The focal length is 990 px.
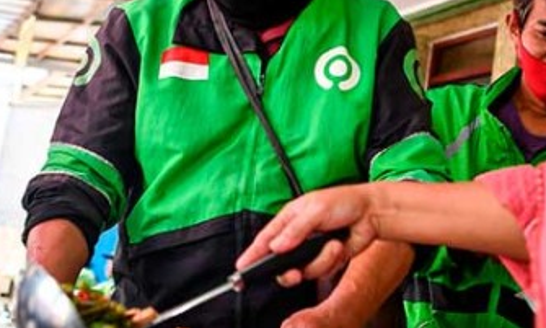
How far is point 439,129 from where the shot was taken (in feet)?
9.14

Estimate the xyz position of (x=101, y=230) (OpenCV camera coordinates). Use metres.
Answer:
(-0.32, 0.13, 1.92)

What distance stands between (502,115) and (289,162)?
1.00 meters

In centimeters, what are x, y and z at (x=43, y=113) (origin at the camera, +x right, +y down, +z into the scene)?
(-330, -73, 1464)

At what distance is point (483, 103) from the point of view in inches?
108

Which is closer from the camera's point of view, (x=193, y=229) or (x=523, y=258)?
(x=523, y=258)

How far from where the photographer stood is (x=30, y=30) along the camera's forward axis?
10.5m

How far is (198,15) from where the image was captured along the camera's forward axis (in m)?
2.06

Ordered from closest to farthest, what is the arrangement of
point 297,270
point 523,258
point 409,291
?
point 523,258 → point 297,270 → point 409,291

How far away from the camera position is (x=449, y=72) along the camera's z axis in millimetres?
8769

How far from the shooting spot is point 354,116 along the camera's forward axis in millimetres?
1985

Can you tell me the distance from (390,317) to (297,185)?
1.51 feet

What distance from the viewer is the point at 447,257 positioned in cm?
246

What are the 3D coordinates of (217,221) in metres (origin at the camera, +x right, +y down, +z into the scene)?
(-0.11, 0.11, 1.93)

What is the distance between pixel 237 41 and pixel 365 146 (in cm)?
34

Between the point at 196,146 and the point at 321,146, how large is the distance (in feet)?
0.81

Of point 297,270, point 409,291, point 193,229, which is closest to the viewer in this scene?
point 297,270

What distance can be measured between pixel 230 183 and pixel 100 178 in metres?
0.25

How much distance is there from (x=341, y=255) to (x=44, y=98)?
17.6m

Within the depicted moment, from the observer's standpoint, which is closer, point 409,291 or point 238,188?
point 238,188

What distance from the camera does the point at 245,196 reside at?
1942 millimetres

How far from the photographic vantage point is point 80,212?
1838 millimetres
